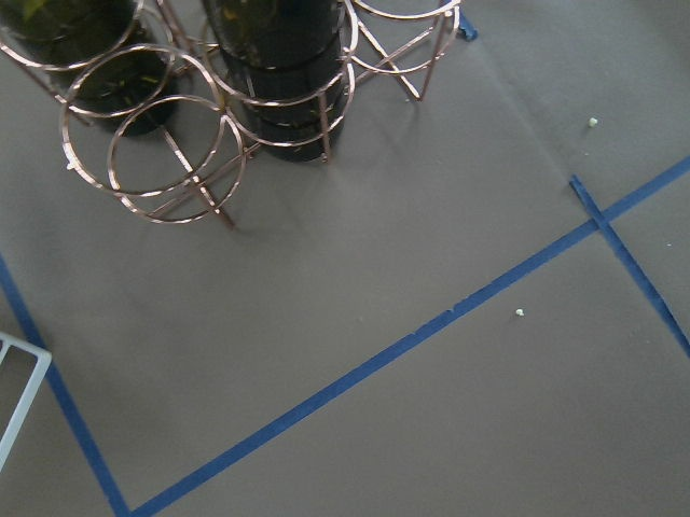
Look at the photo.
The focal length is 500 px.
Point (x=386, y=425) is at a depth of 35.4 cm.
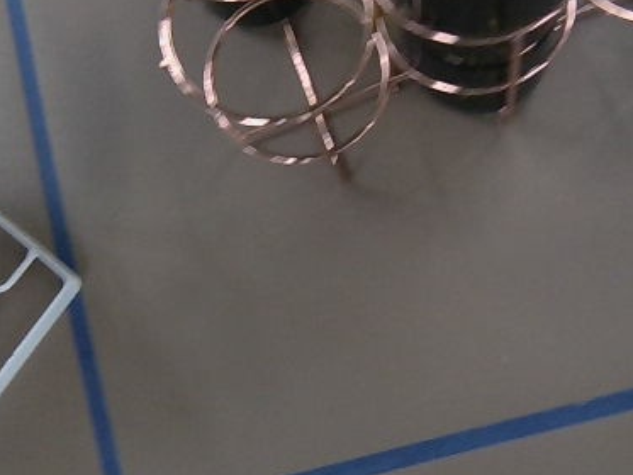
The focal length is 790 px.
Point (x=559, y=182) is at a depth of 39.2 cm.
